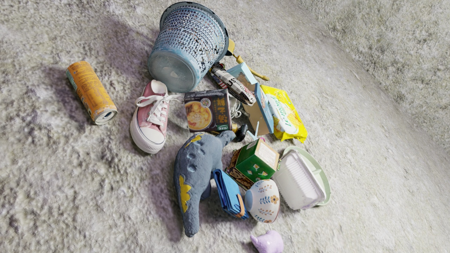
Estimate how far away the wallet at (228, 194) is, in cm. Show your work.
Endpoints: (220, 169), (237, 217)
Real span ≈ 12.3 cm
Span in pixels = √((237 − 220)² + (217 − 169)²) = 51 px
Focal length ≈ 320 px
Depth = focal length × real span ÷ span in pixels = 320 × 12.3 ÷ 51 = 77.2 cm
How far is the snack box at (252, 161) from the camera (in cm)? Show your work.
Endpoints: (270, 146), (237, 182)
Real span ≈ 13.9 cm
Span in pixels = √((270 − 237)² + (182 − 146)²) = 49 px
Depth = focal length × real span ÷ span in pixels = 320 × 13.9 ÷ 49 = 90.8 cm
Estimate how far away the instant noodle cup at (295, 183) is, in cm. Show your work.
Endpoints: (284, 153), (315, 205)
Real span ≈ 18.0 cm
Span in pixels = √((315 − 284)² + (205 − 153)²) = 61 px
Depth = focal length × real span ÷ span in pixels = 320 × 18.0 ÷ 61 = 94.4 cm
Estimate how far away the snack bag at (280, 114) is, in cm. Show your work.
Endpoints: (261, 85), (303, 143)
Real span ≈ 27.0 cm
Span in pixels = √((303 − 261)² + (143 − 85)²) = 72 px
Depth = focal length × real span ÷ span in pixels = 320 × 27.0 ÷ 72 = 120.0 cm
